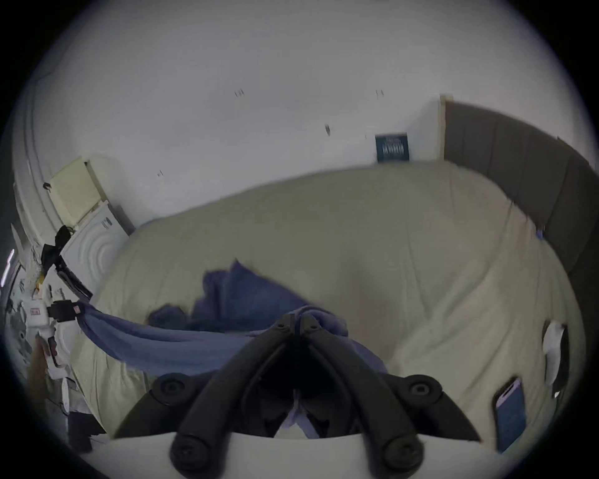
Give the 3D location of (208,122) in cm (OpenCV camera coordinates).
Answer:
(-43.8, -56.5, 65.5)

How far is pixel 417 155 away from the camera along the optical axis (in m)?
0.735

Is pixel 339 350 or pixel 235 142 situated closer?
pixel 339 350

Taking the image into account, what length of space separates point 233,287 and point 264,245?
15.0cm

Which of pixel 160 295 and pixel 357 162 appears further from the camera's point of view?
pixel 357 162

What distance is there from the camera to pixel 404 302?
24.8 cm

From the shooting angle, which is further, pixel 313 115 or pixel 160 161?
pixel 160 161

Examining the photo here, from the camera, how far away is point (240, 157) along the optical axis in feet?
2.570

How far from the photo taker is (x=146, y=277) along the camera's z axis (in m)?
0.477

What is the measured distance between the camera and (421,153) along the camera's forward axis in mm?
725

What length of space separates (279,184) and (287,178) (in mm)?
101

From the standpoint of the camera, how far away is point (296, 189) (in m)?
0.682

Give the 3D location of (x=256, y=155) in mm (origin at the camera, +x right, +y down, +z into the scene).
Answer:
(-206, -409, 779)

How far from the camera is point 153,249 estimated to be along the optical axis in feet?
2.073

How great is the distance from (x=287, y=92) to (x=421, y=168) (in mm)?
661

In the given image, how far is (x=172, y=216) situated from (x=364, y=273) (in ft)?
3.510

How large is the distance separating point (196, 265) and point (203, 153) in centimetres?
62.8

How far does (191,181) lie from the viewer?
85.4 cm

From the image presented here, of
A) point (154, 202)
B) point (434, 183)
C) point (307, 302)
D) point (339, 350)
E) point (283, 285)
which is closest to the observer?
point (339, 350)

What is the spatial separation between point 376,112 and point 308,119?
12.57 inches

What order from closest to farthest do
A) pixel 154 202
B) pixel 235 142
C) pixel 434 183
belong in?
pixel 434 183
pixel 235 142
pixel 154 202

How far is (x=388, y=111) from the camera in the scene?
0.617 meters

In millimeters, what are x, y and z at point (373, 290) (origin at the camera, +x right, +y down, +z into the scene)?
(129, 88, 285)
